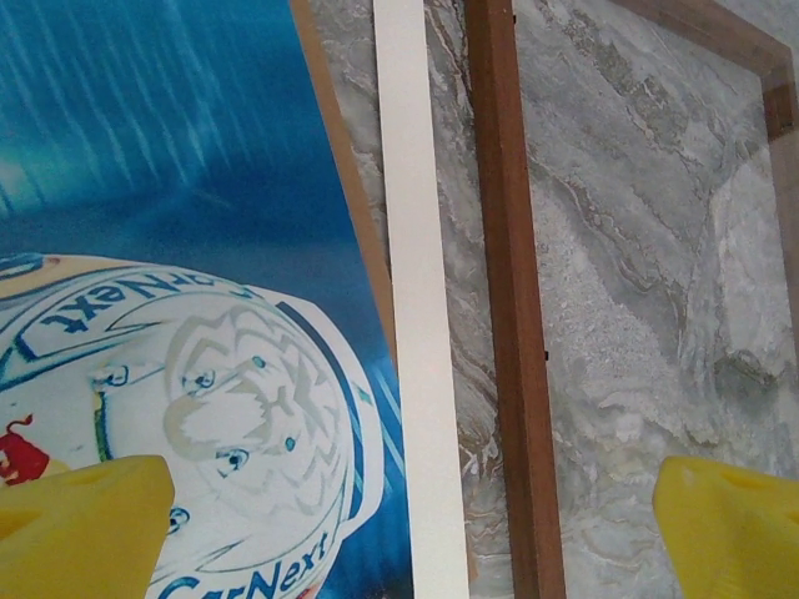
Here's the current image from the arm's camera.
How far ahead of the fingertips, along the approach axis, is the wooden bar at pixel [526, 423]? Roughly 94 millimeters.
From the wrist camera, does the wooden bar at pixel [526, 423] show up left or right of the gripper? Right.
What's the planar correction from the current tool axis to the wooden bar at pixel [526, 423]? Right: 48 millimeters, down: 63 millimeters.
